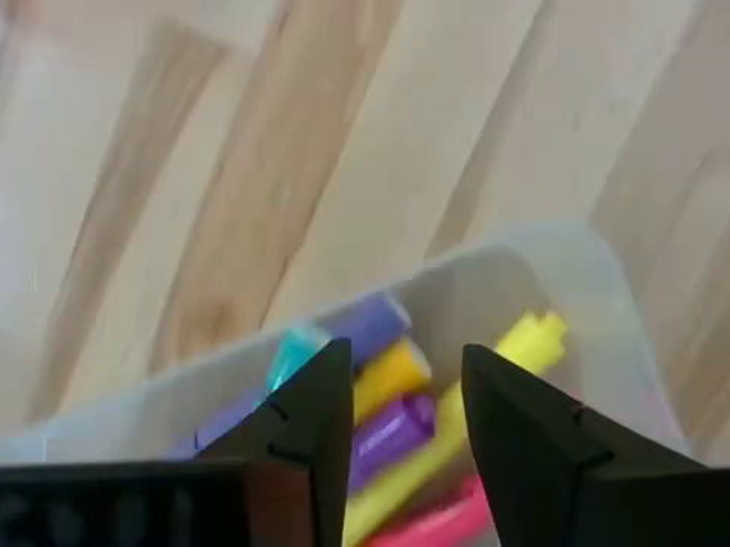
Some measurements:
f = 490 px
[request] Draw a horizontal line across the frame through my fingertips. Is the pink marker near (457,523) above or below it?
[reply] Below.
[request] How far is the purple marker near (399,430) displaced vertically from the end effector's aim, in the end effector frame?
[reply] Down by 51 mm.
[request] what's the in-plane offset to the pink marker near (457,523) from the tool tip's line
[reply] Right by 22 mm, then down by 87 mm.
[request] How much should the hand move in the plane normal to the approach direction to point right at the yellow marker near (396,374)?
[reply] Left by 0 mm, then down by 35 mm.
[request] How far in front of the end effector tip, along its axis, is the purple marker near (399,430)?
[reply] 43 mm.
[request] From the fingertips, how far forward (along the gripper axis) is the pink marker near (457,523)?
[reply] 39 mm.
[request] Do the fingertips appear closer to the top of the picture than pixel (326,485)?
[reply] Yes.
